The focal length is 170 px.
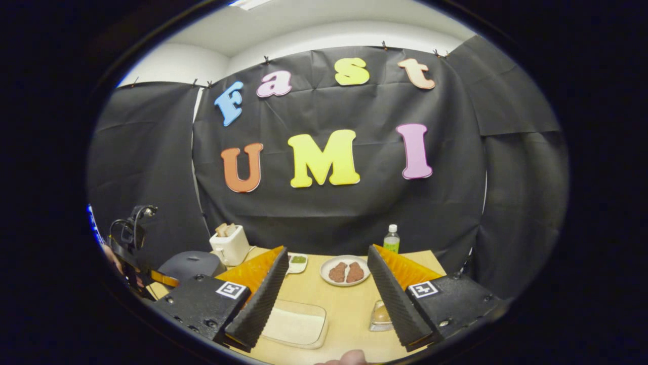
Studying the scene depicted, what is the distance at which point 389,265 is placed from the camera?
0.101 metres

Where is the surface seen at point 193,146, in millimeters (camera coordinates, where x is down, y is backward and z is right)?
(-288, -764, -864)

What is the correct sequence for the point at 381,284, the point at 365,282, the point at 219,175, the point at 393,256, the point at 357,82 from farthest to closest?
the point at 219,175, the point at 357,82, the point at 365,282, the point at 393,256, the point at 381,284

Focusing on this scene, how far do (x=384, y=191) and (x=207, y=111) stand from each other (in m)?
1.233

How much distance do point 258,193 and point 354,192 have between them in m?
0.523

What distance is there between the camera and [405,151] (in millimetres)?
712

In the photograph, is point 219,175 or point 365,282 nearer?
point 365,282

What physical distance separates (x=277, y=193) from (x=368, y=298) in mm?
712

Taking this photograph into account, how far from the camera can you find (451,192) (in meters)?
0.674

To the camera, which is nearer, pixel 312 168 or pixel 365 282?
pixel 365 282

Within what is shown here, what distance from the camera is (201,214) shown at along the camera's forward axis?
2.688ft

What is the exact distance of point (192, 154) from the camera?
30.53 inches

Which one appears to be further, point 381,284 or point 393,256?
point 393,256

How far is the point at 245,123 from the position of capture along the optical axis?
2.697 ft

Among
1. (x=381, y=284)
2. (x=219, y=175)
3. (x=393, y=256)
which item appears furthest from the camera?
(x=219, y=175)

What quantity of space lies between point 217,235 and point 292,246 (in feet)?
1.420

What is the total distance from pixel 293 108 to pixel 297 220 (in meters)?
0.699

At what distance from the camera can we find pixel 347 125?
2.548 feet

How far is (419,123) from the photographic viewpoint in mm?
679

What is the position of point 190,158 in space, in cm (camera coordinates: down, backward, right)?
(-19.1, -74.0, -85.3)

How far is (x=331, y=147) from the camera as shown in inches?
31.53

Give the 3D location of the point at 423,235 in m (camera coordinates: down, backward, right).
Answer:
(0.309, -0.735, 0.536)

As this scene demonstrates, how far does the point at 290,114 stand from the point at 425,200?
2.901ft
